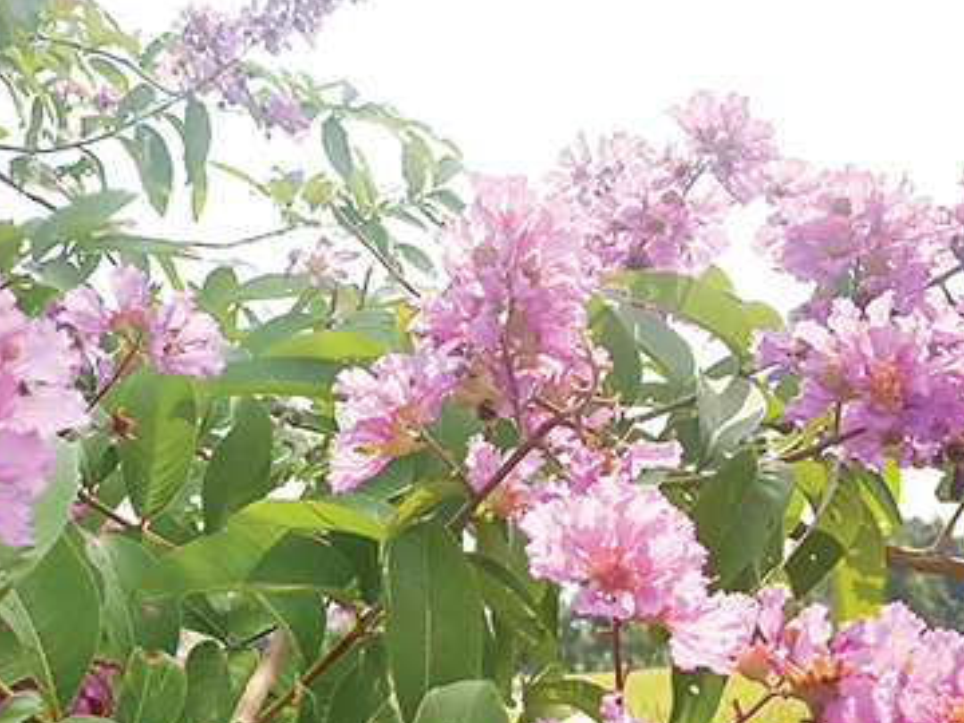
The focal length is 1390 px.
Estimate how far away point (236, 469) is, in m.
0.641
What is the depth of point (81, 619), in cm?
51.6
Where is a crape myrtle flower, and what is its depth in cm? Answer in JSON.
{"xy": [140, 328], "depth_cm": 76.6}
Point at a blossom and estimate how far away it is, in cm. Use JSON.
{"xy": [617, 550], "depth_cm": 49.8}
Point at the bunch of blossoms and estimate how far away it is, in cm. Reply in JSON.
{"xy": [480, 333], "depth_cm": 54.7}
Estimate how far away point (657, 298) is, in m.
0.668
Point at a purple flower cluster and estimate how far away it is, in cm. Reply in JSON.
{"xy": [665, 188], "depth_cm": 82.5}
